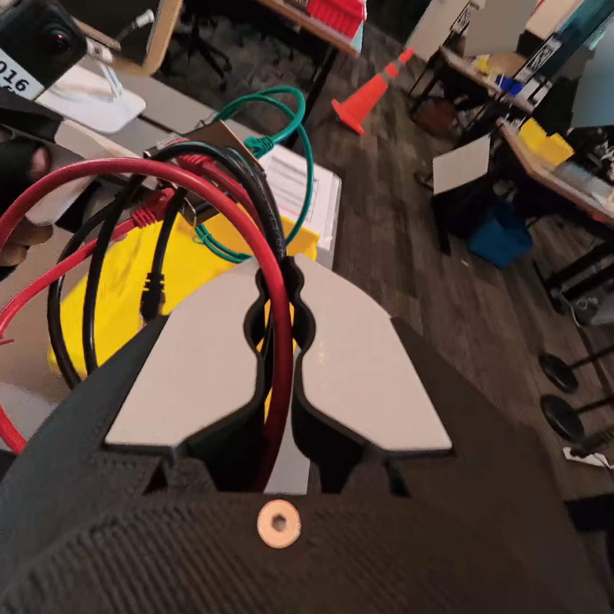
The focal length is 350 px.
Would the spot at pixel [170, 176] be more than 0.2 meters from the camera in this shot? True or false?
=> false
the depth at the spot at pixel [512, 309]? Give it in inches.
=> 97.1 inches
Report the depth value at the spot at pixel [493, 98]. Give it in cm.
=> 388.1 centimeters
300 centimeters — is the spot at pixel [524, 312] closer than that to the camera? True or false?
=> true
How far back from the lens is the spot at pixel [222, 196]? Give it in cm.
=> 11.7 centimeters
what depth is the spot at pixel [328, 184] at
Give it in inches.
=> 32.3 inches
